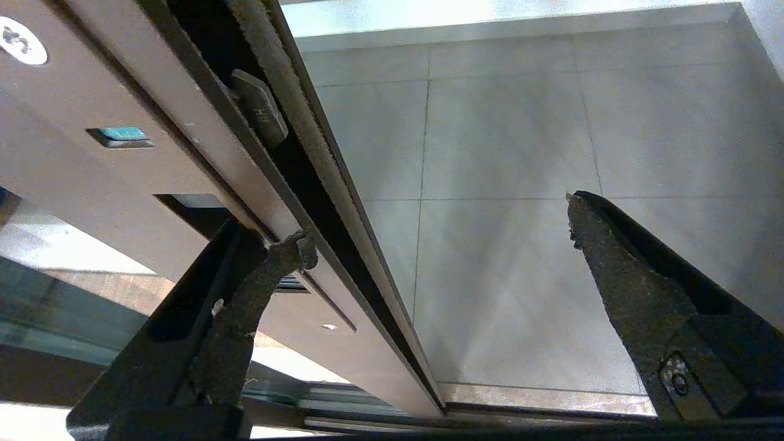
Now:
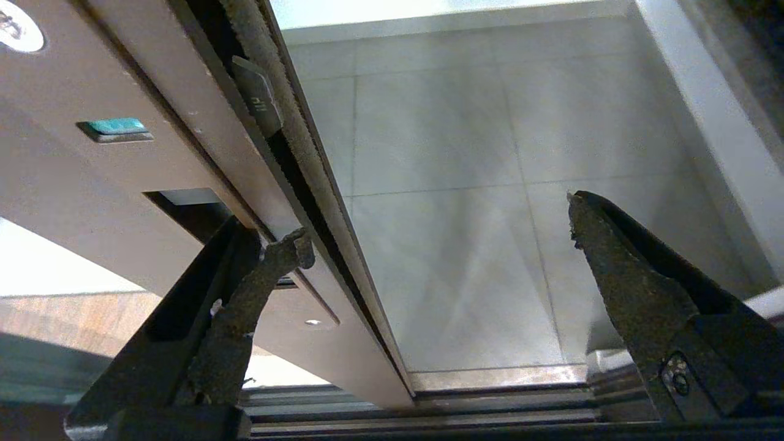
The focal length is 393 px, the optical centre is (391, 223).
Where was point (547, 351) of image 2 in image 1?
[622, 379]
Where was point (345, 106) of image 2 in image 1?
[417, 110]
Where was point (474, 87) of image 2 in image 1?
[552, 94]
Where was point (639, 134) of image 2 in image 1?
[738, 151]
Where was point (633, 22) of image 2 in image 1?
[737, 29]
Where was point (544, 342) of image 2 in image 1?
[619, 369]
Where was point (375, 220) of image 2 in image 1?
[442, 226]
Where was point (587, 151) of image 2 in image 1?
[675, 167]
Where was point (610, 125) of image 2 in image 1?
[705, 140]
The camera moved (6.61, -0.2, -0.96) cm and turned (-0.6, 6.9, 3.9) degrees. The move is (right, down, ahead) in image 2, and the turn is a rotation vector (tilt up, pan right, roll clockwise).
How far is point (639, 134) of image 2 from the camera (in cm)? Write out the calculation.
Same point in image 1: (738, 151)
Lens distortion: too large to triangulate
Estimated depth ≈ 134.9 cm
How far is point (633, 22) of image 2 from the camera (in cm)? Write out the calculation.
Same point in image 1: (737, 29)
Lens distortion: too large to triangulate
Estimated depth ≈ 156.3 cm
